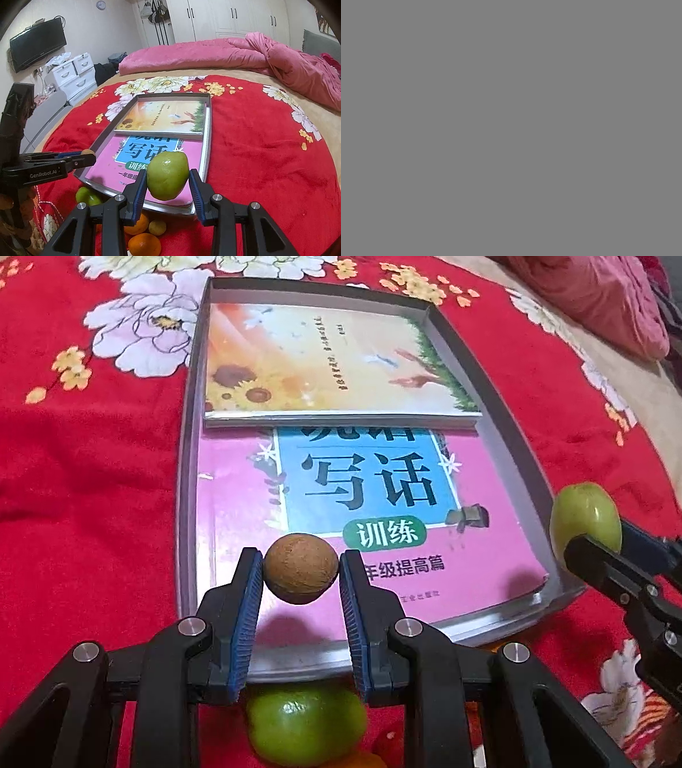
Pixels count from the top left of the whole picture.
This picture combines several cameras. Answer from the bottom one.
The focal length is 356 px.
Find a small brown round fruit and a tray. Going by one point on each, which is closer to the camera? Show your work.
Small brown round fruit: pixel (302, 576), depth ~ 11.1 cm
Tray: pixel (514, 442), depth ~ 23.2 cm
Depths: 11.1 < 23.2
Closer to the camera: small brown round fruit
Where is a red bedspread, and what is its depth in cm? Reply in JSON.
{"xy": [13, 488], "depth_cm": 16.5}
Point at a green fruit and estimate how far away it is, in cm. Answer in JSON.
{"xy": [586, 514], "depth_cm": 12.4}
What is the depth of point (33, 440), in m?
0.18
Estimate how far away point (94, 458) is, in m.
0.18
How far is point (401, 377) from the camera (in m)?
0.26
